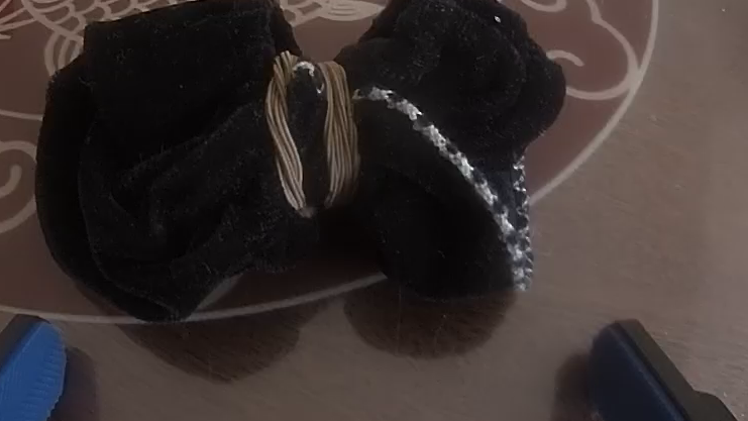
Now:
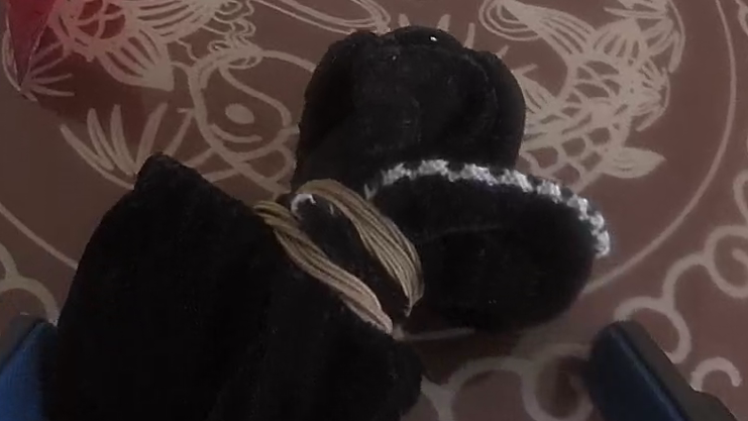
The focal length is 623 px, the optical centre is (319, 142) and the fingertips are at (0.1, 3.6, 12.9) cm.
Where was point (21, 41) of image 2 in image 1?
out of view
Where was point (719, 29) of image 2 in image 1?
out of view
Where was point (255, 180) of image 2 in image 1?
[45, 24]
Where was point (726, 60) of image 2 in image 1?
out of view
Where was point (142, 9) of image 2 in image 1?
out of view
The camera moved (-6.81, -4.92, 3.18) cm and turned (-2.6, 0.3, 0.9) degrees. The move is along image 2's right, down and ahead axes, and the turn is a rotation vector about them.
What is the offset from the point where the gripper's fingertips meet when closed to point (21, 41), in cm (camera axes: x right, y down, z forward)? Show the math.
Same point in image 1: out of view, so can't triangulate
Depth by eye ≈ 14.4 cm
Right of the camera ≈ -7.6 cm
Down from the camera ≈ -2.6 cm
From the fingertips = (right, down, depth) - fingertips = (-7.6, -2.6, 14.4) - (0.1, 3.6, 12.9) = (-7.7, -6.2, 1.5) cm
Would the fingertips close on that exact spot? no
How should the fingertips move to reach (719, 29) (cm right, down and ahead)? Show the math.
Same point in image 1: out of view, so can't triangulate
Depth by eye ≈ 16.2 cm
Right of the camera ≈ 12.4 cm
Down from the camera ≈ -3.5 cm
From the fingertips = (right, down, depth) - fingertips = (12.4, -3.5, 16.2) - (0.1, 3.6, 12.9) = (12.3, -7.1, 3.3) cm
Would the fingertips close on that exact spot? no
